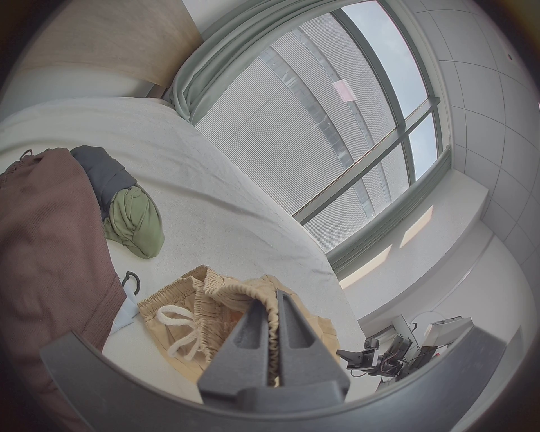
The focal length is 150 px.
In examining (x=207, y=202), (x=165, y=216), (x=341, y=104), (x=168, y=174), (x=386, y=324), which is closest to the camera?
(x=165, y=216)

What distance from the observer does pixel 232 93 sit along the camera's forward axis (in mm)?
860

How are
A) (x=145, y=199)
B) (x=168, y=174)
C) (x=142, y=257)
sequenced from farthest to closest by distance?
(x=168, y=174)
(x=145, y=199)
(x=142, y=257)

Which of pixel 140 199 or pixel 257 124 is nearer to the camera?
pixel 140 199

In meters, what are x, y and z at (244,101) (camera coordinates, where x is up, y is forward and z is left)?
(0.859, 0.909, 0.189)

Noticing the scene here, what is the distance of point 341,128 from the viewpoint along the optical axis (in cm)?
114.4

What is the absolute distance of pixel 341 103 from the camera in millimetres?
1012

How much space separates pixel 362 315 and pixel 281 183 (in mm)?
1873

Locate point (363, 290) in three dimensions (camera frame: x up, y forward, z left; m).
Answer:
(-0.983, 1.587, -1.228)

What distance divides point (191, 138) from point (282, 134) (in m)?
0.723

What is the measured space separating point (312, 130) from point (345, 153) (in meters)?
0.440

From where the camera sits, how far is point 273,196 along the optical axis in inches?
56.19

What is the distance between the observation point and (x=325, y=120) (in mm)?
1091

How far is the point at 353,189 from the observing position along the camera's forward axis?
4.575ft

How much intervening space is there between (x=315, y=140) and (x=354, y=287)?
6.159 feet

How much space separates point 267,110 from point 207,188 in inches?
34.91

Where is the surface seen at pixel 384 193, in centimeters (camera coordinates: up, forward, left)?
(27.5, 152.1, -143.1)

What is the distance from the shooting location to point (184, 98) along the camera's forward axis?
673 millimetres

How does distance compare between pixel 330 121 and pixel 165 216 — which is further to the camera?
pixel 330 121

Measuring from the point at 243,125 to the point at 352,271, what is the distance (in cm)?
219.8

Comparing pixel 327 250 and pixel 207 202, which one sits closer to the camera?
pixel 207 202

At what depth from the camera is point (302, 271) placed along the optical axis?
0.686 m

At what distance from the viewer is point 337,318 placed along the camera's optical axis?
610mm
